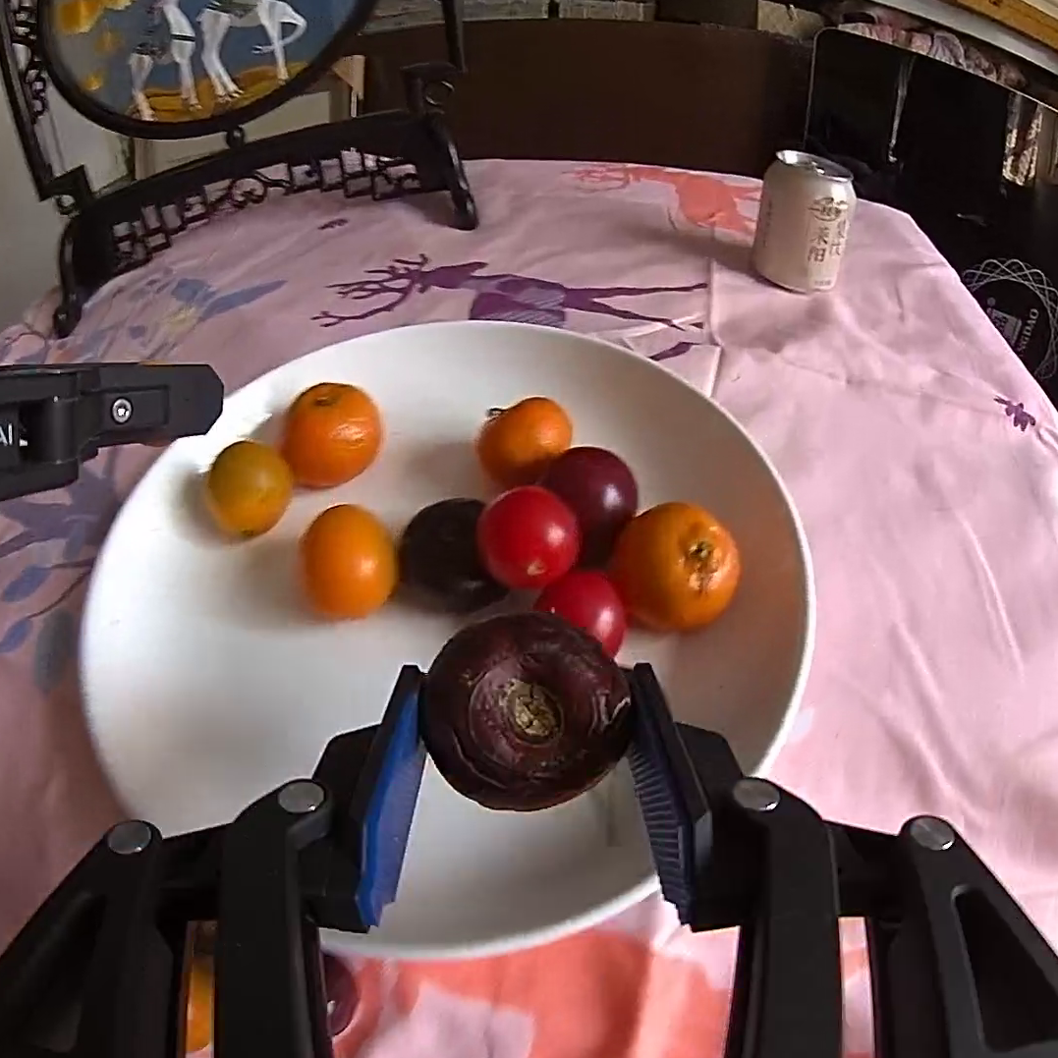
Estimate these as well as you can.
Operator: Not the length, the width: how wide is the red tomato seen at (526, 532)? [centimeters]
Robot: 3.0
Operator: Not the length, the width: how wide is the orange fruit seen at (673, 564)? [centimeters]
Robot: 3.8
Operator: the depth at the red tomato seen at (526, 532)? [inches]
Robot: 6.9
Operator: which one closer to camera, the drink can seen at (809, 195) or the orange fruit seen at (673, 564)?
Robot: orange fruit
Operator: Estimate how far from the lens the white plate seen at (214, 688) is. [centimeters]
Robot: 18.7
